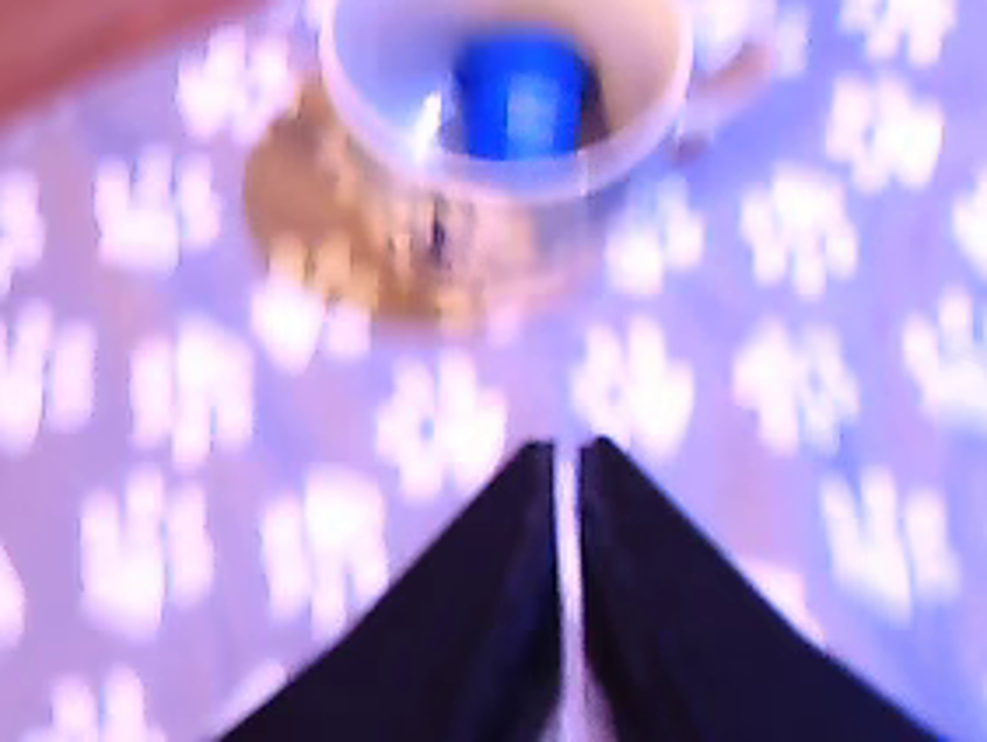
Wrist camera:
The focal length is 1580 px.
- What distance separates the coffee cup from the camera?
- 359mm
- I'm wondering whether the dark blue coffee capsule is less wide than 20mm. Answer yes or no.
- no
